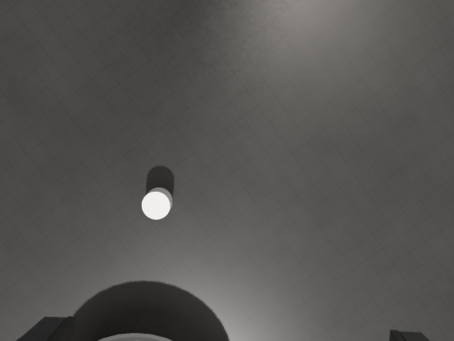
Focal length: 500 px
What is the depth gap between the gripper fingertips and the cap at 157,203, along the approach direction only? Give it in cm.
22.7cm
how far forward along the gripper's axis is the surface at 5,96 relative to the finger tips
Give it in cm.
24.2cm
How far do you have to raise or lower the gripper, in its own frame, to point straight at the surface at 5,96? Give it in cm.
Up by 6.8cm
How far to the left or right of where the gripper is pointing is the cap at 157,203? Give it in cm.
Left by 6.1cm
